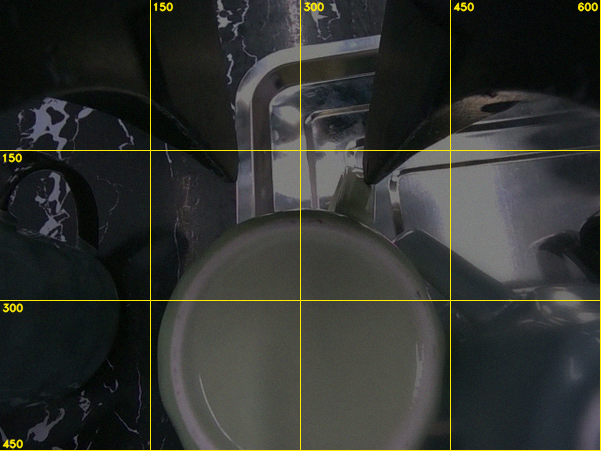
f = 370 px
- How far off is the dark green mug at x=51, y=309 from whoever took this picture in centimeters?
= 15.1
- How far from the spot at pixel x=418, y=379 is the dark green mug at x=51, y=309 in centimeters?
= 14.5
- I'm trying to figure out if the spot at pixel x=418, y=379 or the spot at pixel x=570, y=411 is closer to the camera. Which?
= spot at pixel x=570, y=411
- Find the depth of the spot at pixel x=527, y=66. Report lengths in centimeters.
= 4.6
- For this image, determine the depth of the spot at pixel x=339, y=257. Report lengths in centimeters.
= 10.3
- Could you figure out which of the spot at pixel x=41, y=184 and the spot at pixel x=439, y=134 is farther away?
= spot at pixel x=41, y=184
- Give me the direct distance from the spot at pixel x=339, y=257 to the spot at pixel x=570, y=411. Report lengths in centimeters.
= 5.9
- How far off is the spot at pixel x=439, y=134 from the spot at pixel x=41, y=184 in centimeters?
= 25.0
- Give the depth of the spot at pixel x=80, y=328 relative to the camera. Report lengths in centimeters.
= 16.8
